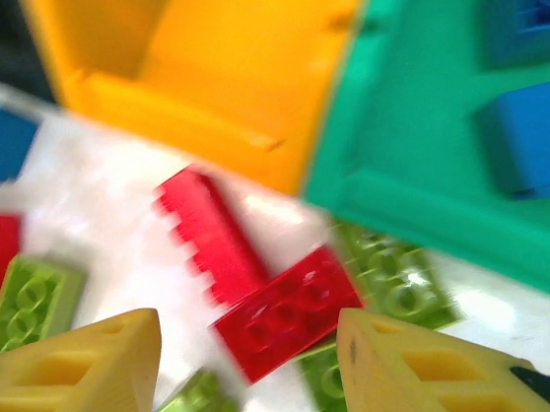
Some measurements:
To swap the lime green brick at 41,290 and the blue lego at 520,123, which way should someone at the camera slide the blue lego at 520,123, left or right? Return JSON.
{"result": "left"}

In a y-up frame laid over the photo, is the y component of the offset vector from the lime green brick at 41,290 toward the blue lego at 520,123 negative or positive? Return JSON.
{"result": "positive"}

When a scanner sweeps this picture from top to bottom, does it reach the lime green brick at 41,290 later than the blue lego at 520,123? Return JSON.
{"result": "yes"}

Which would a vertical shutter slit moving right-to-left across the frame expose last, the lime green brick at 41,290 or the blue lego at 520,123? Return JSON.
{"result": "the lime green brick"}

